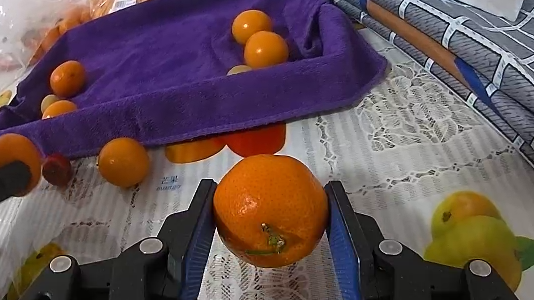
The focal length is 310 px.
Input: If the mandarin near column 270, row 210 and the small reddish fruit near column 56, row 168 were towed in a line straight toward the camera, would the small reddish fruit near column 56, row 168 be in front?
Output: no
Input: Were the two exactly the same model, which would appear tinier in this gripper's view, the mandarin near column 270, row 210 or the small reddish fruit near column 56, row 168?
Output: the small reddish fruit
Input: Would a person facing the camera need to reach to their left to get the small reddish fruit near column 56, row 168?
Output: no
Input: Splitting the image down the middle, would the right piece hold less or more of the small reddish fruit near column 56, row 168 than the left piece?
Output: less
